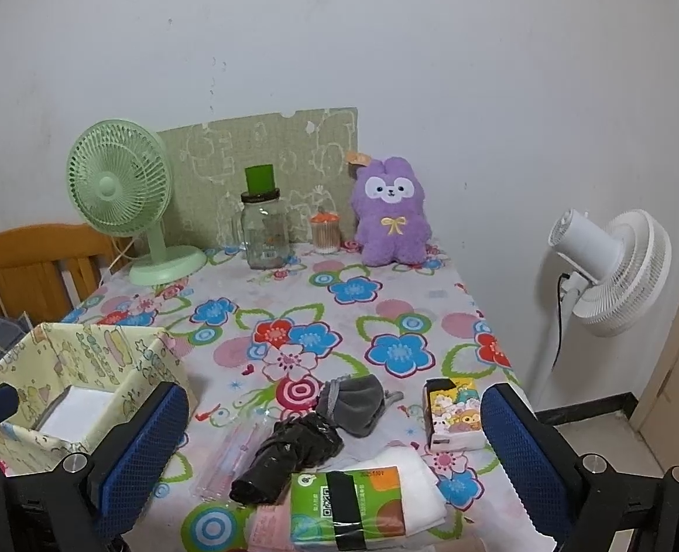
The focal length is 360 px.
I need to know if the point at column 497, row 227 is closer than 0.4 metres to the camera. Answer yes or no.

no

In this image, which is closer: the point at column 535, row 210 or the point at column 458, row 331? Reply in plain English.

It's the point at column 458, row 331.

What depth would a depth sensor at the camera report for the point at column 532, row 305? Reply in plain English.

0.840 metres, roughly.

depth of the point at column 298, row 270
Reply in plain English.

I'd estimate 0.645 metres.

